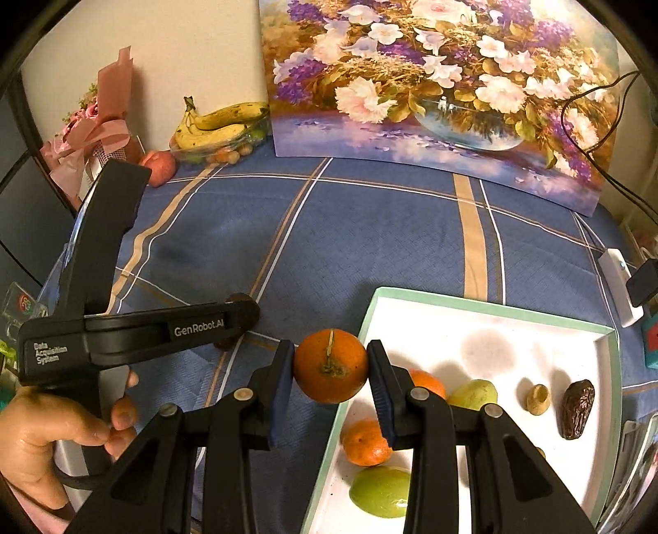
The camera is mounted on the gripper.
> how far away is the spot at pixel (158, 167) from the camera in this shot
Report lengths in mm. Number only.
378
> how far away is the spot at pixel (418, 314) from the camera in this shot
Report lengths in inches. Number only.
8.0
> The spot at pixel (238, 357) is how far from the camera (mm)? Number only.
204
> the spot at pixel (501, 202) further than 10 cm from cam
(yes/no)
Yes
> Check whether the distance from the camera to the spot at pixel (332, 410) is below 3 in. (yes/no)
No
